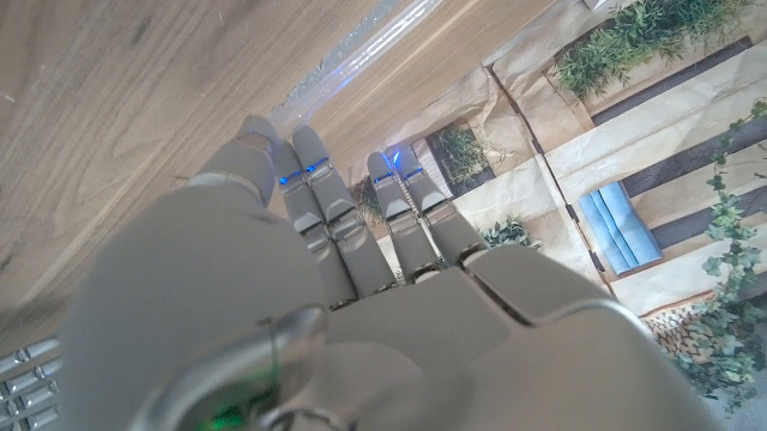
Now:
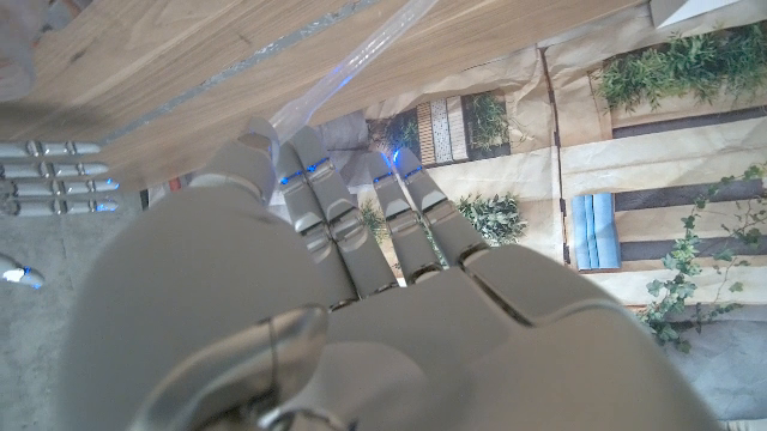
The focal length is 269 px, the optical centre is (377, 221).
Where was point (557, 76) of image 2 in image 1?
[514, 85]
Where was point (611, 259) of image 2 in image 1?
[649, 251]
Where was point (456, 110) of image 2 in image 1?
[425, 153]
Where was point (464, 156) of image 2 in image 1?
[448, 195]
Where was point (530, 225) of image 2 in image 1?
[544, 244]
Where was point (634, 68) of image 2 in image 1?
[588, 53]
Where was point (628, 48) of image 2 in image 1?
[574, 37]
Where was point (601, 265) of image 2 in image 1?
[639, 261]
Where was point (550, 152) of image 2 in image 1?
[536, 162]
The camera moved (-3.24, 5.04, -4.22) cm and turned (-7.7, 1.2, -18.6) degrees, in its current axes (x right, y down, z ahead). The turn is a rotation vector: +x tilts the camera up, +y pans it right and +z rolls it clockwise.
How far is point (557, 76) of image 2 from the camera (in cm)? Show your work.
Same point in image 1: (514, 85)
Lens distortion: small, but non-square pixels can throw off triangulation
Depth by eye ≈ 46.6 cm
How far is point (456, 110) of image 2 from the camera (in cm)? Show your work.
Same point in image 1: (425, 153)
Lens distortion: small, but non-square pixels can throw off triangulation
Depth by eye ≈ 51.9 cm
